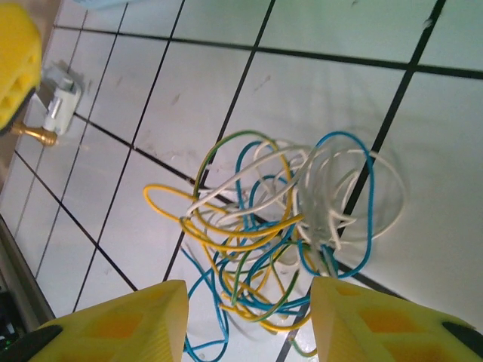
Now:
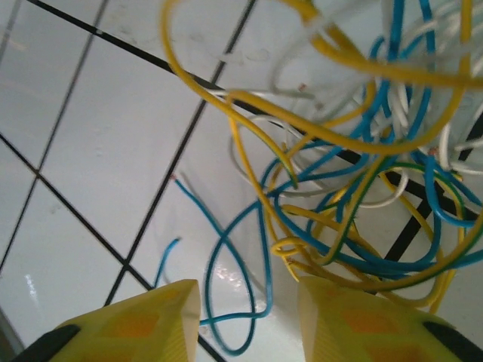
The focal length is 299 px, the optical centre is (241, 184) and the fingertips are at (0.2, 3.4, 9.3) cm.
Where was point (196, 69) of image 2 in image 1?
[192, 173]
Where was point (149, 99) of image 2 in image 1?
[165, 194]
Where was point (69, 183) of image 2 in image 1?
[116, 252]
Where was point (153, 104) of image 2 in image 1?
[167, 197]
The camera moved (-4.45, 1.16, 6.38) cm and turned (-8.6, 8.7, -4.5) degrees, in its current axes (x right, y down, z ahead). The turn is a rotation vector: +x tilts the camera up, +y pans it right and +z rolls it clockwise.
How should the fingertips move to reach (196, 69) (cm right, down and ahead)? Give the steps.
Match in image 1: (192, 173)
Lens distortion: small
Without the rotation = (192, 173) rotated by (8.6, -8.7, 4.5) degrees = (145, 120)
Shift in x = 145 - 196 = -51 px
Pixels from centre = 145 - 241 = -96 px
Depth = (focal length * move right - pixels from centre * move ahead) / shift = (299 * (-4.45) - (-96) * 6.38) / (-51) = (-1330.55 - (-612.48)) / (-51) = -718.07 / (-51) = 14.1 cm
Right of the camera = (x - centre x) * depth / focal length = (196 - 241) * 14.1 / 299 = -2.1 cm
Down from the camera = (y - centre y) * depth / focal length = (69 - 184) * 14.1 / 299 = -5.4 cm
Offset = (right, down, depth) - fingertips = (-2.1, -5.4, 14.1) - (0.2, 3.4, 9.3) = (-2.3, -8.8, 4.8) cm
Between the fingers? no
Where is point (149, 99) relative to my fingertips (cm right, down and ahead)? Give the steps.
Match in image 1: (165, 194)
Lens distortion: small
Without the rotation = (165, 194) rotated by (8.6, -8.7, 4.5) degrees = (115, 140)
Shift in y = 140 - 99 = 41 px
Pixels from centre = 140 - 184 = -44 px
Depth = (focal length * move down - pixels from centre * move ahead) / shift = (299 * 1.16 - (-44) * 6.38) / 41 = (346.84 - (-280.72)) / 41 = 627.56 / 41 = 15.3 cm
Right of the camera = (x - centre x) * depth / focal length = (149 - 241) * 15.3 / 299 = -4.7 cm
Down from the camera = (y - centre y) * depth / focal length = (99 - 184) * 15.3 / 299 = -4.3 cm
Offset = (right, down, depth) - fingertips = (-4.7, -4.3, 15.3) - (0.2, 3.4, 9.3) = (-4.9, -7.7, 6.0) cm
Between the fingers? no
